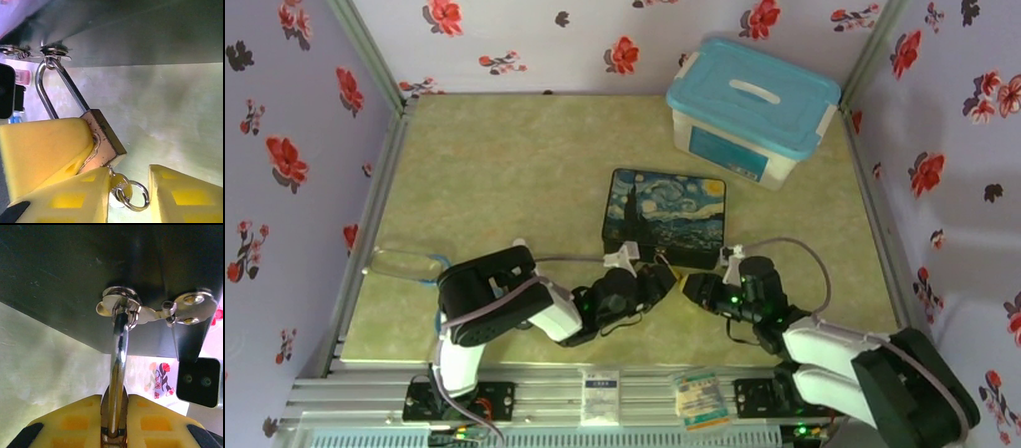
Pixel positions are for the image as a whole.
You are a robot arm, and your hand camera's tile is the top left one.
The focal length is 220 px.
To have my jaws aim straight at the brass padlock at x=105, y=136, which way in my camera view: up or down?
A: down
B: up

B

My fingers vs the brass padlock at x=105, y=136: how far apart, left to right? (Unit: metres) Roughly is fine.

Left by 0.01 m.

